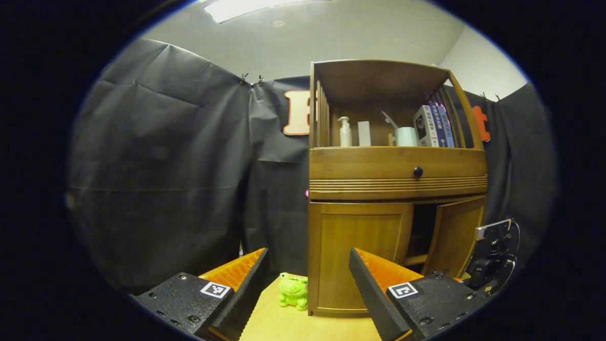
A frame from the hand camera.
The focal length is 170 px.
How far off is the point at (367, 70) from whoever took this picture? Roughly 513 mm from the viewpoint.
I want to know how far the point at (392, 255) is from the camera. That's 347 mm.
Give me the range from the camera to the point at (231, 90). 721 mm or so.
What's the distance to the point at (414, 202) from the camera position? About 336 mm from the camera.
